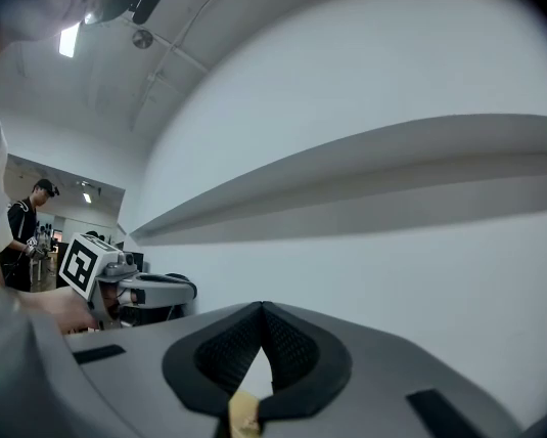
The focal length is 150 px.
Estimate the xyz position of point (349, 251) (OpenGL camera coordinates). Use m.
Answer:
(0.198, -0.082, -0.376)

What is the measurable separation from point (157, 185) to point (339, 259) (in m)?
1.367

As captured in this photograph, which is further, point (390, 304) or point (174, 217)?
point (174, 217)

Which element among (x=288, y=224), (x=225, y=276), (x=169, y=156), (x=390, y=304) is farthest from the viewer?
(x=169, y=156)

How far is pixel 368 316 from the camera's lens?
0.995 feet

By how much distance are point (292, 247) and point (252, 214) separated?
226 mm

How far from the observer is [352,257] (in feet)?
1.207

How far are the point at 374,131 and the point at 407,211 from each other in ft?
0.694

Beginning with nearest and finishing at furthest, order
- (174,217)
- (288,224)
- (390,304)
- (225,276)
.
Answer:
(390,304)
(288,224)
(225,276)
(174,217)

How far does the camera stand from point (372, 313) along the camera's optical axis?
30.0 centimetres

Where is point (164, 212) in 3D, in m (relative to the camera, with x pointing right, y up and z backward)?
(-0.648, 0.047, -0.797)

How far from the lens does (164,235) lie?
46.83 inches

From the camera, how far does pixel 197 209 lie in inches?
28.81

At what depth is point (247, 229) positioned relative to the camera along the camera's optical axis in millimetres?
602

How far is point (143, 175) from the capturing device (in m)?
2.322

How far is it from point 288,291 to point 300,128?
447 millimetres

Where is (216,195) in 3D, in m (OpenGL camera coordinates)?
(-0.219, 0.090, -0.567)

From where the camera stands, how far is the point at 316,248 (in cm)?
42.9

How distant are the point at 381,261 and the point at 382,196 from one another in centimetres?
16.4

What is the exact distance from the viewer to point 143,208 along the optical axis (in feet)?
4.311

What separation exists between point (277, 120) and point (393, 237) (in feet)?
1.405

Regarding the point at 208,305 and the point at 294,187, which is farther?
the point at 208,305

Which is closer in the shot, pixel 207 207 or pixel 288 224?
pixel 288 224
